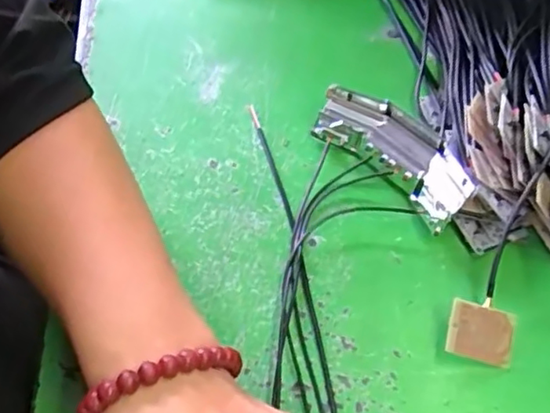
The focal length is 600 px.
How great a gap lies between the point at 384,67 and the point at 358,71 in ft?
0.055

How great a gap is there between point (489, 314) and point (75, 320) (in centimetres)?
19.0

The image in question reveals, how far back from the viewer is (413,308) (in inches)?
12.12

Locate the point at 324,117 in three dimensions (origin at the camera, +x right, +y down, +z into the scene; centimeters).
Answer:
(2.9, -5.3, 35.6)

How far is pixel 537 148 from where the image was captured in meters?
0.304

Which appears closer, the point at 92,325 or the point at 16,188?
the point at 92,325

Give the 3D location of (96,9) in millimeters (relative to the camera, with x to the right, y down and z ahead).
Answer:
(-134, -149, 440)

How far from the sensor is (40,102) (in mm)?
281

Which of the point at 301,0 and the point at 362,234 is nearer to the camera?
the point at 362,234

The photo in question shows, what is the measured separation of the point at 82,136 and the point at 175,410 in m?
0.136

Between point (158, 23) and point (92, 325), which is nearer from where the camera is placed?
point (92, 325)

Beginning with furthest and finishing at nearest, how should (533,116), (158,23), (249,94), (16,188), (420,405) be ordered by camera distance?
(158,23) > (249,94) > (533,116) > (420,405) > (16,188)

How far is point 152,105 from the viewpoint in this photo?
383 millimetres

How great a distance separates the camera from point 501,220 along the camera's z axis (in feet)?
1.036

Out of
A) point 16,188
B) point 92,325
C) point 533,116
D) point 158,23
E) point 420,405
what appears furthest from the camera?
point 158,23

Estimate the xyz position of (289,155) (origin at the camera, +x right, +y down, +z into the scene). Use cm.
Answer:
(0.8, -3.0, 36.0)

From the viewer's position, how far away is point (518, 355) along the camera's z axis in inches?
11.75

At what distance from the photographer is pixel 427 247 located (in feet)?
1.071

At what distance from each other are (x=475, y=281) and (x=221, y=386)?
15.1 cm

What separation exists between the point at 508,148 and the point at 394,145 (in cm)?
5.9

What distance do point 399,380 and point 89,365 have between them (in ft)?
0.473

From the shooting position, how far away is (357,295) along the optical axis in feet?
1.030

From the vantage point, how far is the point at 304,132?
1.193 feet
